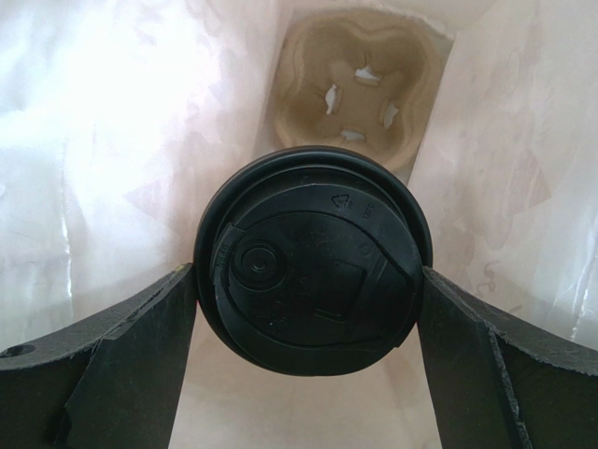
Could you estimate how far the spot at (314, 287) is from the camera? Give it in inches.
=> About 5.3 in from the camera.
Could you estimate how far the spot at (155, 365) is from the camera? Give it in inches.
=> About 4.2 in from the camera.
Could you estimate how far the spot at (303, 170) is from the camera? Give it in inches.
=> About 5.3 in from the camera.
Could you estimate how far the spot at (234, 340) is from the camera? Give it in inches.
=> About 5.4 in from the camera.
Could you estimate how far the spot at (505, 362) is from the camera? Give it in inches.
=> About 3.2 in from the camera.
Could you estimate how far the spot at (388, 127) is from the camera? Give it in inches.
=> About 12.0 in from the camera.
